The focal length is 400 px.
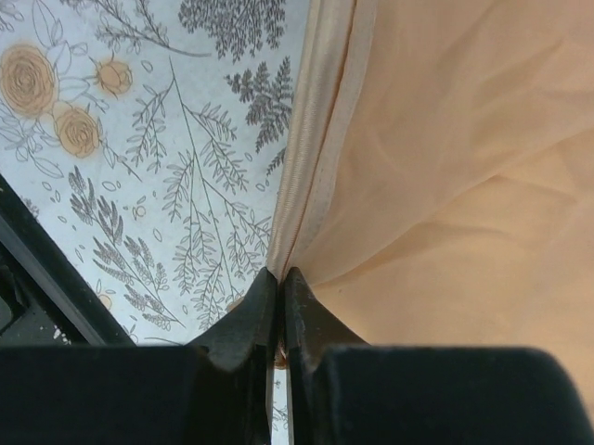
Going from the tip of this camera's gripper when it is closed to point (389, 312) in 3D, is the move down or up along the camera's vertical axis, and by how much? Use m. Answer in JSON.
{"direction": "down", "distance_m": 0.028}

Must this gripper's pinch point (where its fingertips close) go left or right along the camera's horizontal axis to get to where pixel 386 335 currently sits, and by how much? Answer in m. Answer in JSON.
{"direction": "right", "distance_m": 0.054}

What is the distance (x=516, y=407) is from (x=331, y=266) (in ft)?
0.588

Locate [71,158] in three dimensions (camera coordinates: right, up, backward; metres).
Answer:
(-0.131, 0.037, -0.227)

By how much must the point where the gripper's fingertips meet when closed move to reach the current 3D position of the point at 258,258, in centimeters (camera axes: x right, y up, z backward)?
(-1.5, 0.0, -7.2)

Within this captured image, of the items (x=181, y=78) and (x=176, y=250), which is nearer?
(x=181, y=78)

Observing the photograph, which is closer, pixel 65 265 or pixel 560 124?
pixel 560 124

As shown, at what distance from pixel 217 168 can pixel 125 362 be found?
0.187 meters

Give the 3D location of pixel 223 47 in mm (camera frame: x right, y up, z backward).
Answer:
(-37, 87, -198)

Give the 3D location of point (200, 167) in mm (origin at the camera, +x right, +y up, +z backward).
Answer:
(-52, 30, -215)

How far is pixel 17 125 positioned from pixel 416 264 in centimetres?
23.8

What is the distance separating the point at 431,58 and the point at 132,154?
0.159 meters

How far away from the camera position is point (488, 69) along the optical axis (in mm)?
177

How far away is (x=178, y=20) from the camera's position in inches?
7.83

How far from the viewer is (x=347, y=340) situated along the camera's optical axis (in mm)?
81

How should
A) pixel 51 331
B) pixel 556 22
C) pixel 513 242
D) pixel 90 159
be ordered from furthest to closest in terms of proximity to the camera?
pixel 51 331
pixel 90 159
pixel 513 242
pixel 556 22

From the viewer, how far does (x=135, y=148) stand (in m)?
0.219

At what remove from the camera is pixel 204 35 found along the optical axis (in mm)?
199

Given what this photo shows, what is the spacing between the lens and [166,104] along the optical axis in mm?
210

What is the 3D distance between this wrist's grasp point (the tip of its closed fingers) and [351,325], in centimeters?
8.6

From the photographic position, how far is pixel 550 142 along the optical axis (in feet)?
0.588

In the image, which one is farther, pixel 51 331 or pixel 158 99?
pixel 51 331

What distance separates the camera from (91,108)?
21.8 cm

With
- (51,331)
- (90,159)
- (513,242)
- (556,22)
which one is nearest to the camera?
(556,22)

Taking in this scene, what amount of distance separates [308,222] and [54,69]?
0.592 feet

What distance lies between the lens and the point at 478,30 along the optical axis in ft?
0.569

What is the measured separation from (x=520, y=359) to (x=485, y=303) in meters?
0.187
